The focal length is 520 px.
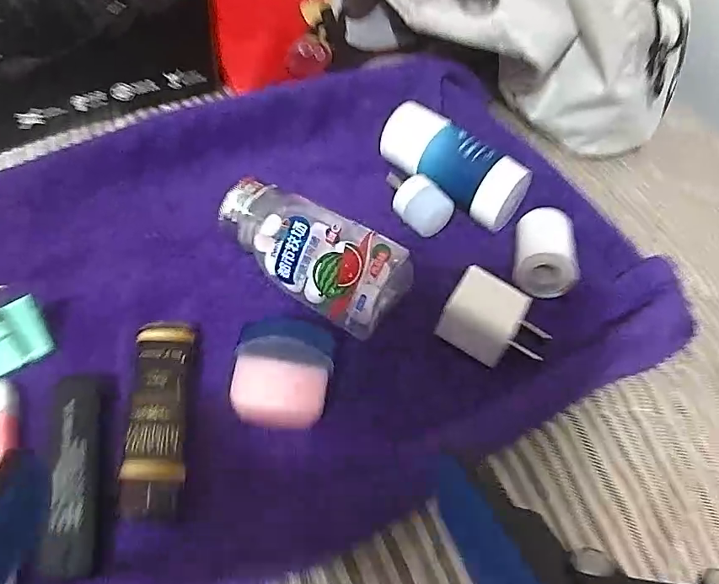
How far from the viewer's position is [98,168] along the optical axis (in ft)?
0.76

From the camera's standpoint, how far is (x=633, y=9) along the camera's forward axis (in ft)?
0.80

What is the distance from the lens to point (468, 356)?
0.21m

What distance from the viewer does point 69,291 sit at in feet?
0.68

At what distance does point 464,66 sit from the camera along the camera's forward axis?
1.053ft

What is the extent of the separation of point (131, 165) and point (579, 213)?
0.748ft

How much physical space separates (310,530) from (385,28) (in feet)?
1.02

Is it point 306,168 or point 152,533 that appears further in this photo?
point 306,168

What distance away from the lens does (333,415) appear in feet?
0.62

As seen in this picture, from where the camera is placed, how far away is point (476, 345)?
0.665 ft

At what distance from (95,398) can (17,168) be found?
13.3 centimetres

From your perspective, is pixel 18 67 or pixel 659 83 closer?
pixel 18 67

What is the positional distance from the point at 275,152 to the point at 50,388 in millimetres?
171

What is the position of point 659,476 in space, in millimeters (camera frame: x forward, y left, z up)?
(192, -138, -77)

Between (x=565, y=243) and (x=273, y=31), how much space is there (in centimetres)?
21.5

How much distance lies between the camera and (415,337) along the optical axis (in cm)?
21.6

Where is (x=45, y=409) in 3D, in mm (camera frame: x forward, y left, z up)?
(171, 121, -46)

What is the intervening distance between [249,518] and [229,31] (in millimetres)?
283

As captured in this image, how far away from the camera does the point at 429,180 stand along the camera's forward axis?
25.2 centimetres

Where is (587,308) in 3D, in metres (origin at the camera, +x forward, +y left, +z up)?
(0.232, -0.111, -0.007)

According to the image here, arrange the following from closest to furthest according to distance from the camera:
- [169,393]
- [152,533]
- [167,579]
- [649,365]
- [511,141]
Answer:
[167,579] → [152,533] → [169,393] → [649,365] → [511,141]

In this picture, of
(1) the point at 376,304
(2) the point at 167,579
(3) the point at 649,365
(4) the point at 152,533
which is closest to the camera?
(2) the point at 167,579

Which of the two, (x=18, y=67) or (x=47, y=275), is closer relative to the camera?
(x=47, y=275)
